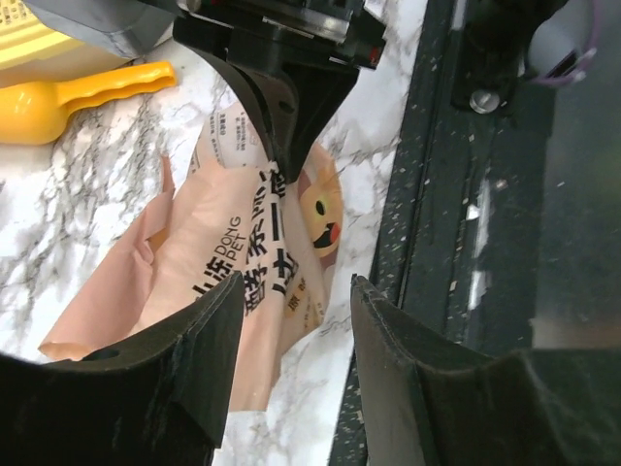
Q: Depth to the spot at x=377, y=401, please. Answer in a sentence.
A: The spot at x=377, y=401 appears at a camera distance of 9.1 cm.
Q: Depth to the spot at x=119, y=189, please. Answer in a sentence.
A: The spot at x=119, y=189 appears at a camera distance of 37.8 cm.
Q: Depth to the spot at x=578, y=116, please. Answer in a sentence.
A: The spot at x=578, y=116 appears at a camera distance of 41.4 cm.
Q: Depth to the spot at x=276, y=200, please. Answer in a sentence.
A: The spot at x=276, y=200 appears at a camera distance of 21.3 cm.
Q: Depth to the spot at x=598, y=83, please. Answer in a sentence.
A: The spot at x=598, y=83 appears at a camera distance of 42.7 cm.
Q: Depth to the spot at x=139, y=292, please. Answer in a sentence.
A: The spot at x=139, y=292 appears at a camera distance of 20.5 cm.
